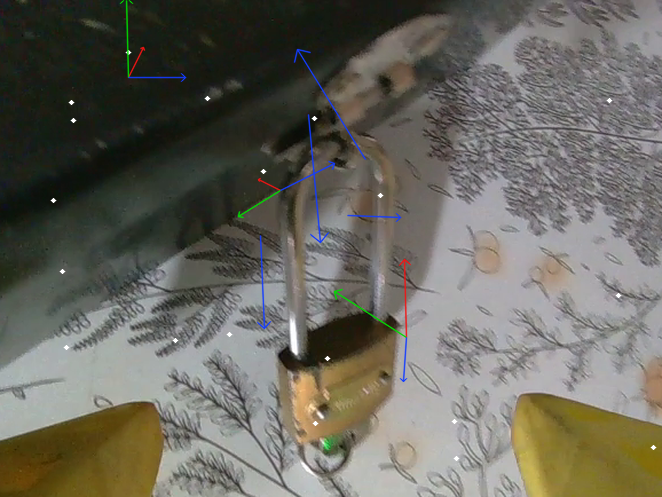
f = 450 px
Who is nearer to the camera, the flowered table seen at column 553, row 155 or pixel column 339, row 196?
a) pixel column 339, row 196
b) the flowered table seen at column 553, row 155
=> a
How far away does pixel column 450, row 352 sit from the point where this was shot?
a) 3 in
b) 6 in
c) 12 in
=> b
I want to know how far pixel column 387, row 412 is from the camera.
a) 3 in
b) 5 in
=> b
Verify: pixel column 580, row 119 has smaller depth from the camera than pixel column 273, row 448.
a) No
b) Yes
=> a
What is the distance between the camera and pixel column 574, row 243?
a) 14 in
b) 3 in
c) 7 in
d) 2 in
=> c
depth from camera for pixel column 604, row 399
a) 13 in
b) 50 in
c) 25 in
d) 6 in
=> d
